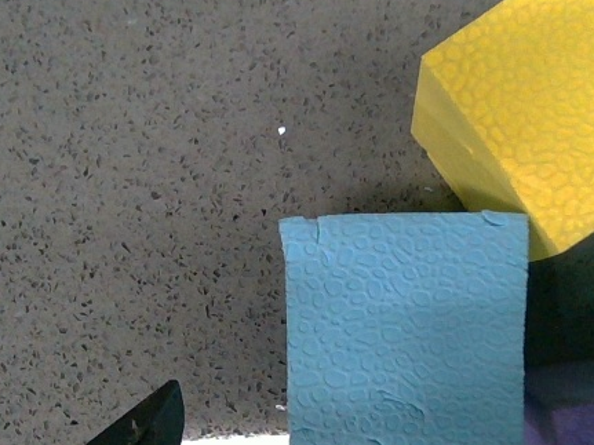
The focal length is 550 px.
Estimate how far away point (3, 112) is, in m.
0.199
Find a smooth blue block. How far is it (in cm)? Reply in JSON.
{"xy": [405, 301], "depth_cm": 12.8}
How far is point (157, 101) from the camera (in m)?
0.195
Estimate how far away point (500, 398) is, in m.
0.126
